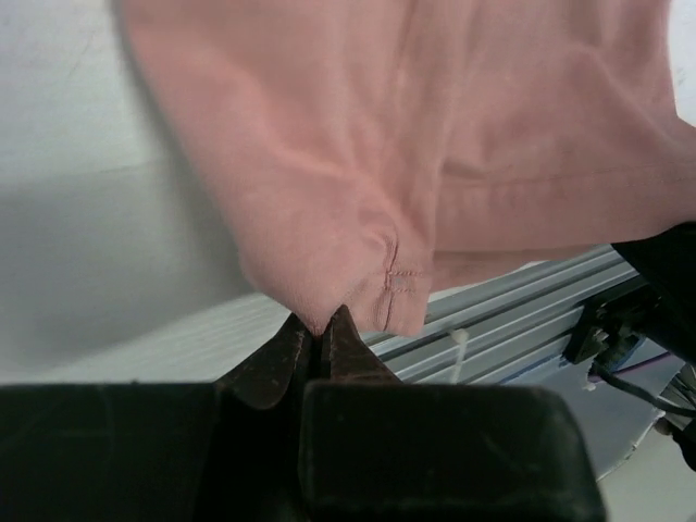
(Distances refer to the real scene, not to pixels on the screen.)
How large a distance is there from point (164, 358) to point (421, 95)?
0.433ft

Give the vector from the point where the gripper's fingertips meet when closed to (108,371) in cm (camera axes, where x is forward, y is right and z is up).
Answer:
(0.0, -7.6, -2.1)

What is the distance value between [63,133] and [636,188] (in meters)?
0.192

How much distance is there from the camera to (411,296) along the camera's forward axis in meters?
0.164

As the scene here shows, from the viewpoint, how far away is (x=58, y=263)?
0.400ft

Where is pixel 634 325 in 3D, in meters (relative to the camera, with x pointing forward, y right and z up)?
(0.366, 0.255, -0.052)

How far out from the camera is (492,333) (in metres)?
0.278

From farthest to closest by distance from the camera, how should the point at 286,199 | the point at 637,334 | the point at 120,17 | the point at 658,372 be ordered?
1. the point at 658,372
2. the point at 637,334
3. the point at 286,199
4. the point at 120,17

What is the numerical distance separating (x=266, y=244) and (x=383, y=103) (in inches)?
2.42

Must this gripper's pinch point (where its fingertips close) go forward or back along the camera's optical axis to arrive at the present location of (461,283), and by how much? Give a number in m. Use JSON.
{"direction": "forward", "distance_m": 0.038}

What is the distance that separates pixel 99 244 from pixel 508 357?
0.276 metres

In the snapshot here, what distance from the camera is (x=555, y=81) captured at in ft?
0.552

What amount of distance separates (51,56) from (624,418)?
2.453ft

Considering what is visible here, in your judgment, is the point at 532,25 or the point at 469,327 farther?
the point at 469,327

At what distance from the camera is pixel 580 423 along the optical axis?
499mm

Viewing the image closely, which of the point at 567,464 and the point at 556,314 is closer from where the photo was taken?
the point at 567,464

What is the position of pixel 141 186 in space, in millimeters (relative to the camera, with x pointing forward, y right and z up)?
(122, -57, 23)

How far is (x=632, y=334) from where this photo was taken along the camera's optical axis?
1.251 feet

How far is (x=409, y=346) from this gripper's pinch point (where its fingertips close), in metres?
0.104

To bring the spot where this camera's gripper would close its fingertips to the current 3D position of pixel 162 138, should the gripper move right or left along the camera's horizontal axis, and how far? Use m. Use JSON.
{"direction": "left", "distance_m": 0.044}

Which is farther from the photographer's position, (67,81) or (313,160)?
(313,160)

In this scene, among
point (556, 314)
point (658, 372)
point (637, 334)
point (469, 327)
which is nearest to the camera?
point (469, 327)

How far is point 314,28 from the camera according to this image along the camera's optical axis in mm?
114

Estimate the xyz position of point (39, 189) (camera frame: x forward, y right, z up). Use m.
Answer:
(0.110, -0.078, 0.020)

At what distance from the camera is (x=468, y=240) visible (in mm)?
169

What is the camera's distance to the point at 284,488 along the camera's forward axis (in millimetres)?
65
